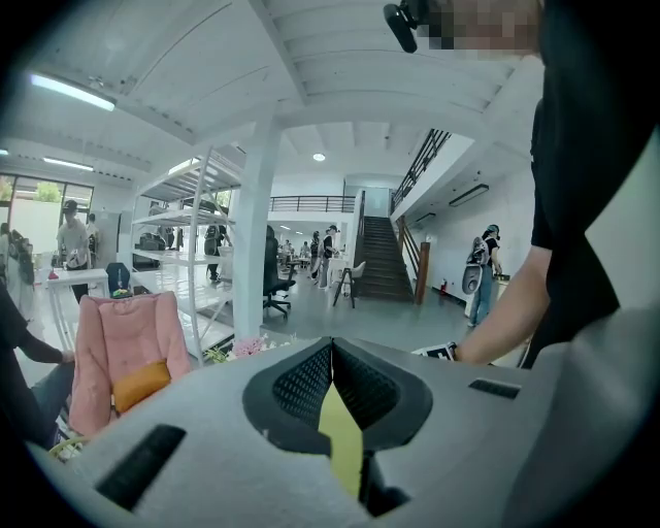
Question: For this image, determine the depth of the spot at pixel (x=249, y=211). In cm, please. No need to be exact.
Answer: Maybe 135 centimetres.

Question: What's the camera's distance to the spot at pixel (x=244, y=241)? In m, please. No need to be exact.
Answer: It's about 1.37 metres away.

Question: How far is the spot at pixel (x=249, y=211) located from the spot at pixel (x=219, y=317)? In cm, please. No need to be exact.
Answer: I get 144 centimetres.

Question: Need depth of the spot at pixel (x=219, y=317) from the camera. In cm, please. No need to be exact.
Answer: 173 centimetres.

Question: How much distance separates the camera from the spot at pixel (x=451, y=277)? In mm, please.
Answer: The camera is 3606 millimetres from the spot at pixel (x=451, y=277).

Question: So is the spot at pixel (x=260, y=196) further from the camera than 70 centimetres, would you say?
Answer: Yes

